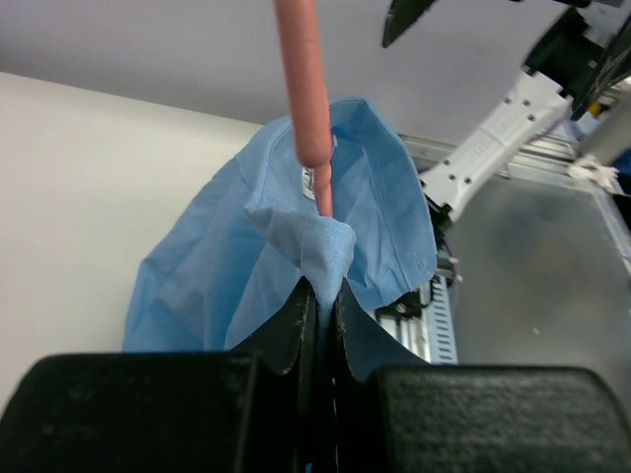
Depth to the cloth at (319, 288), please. 11.7 centimetres.
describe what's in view A black gripper is pinching a light blue garment with a pink hanger-like rod going into it, beside a white surface, with part of a white and black robot arm behind.
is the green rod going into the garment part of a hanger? The rod going into the garment is salmon pink, not green, and it looks like part of a hanger.
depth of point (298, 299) 11.8 centimetres.
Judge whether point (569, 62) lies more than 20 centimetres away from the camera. Yes.
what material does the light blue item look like Thin woven fabric
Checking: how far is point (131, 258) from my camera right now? 52.4 centimetres.
